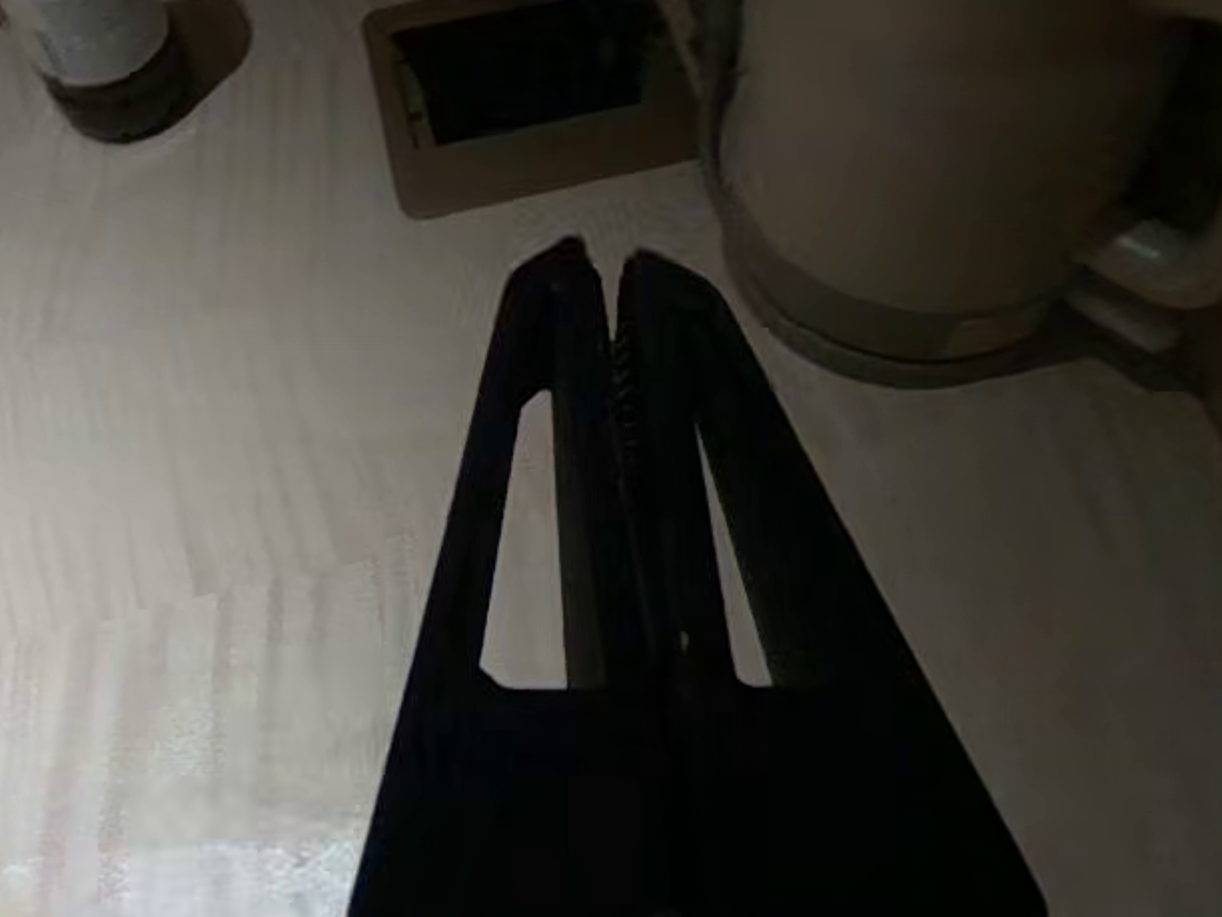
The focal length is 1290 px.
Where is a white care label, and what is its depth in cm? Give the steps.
Position in the image: (90, 26)
Opposite edges: (21, 46), (162, 2)
Size in the image = sqrt((162 - 21)^2 + (46 - 2)^2) = 148 px
Actual size: about 6.1 cm
Depth = focal length * actual size / size in the image = 1290 * 6.1 / 148 = 53.2 cm
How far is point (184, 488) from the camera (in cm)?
49.0
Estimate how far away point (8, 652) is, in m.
0.461
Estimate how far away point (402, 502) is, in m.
0.479
